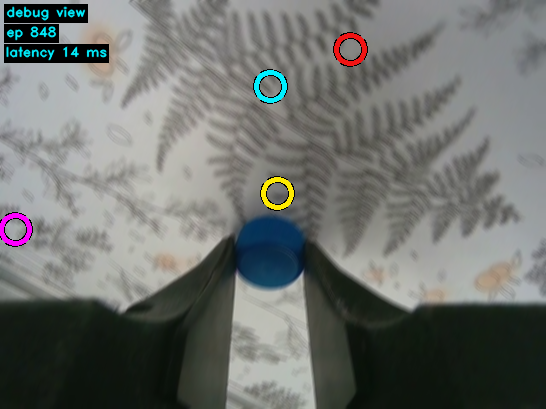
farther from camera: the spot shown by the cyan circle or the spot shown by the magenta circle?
spot shown by the magenta circle
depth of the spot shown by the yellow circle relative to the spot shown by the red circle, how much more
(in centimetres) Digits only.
3.1
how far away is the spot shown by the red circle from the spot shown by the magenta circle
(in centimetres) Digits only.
17.5
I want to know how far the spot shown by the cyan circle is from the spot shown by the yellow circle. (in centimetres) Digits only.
4.3
